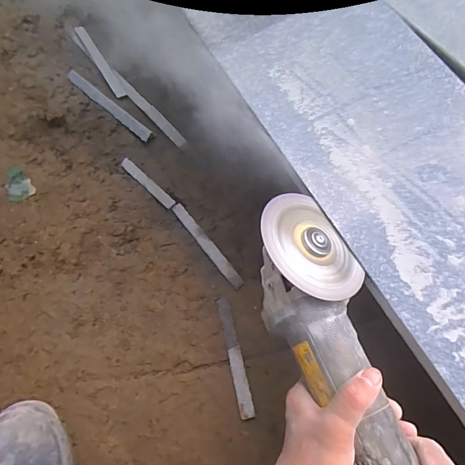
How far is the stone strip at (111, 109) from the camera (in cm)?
66.1
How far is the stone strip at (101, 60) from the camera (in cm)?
70.0
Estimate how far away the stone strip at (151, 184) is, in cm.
61.9
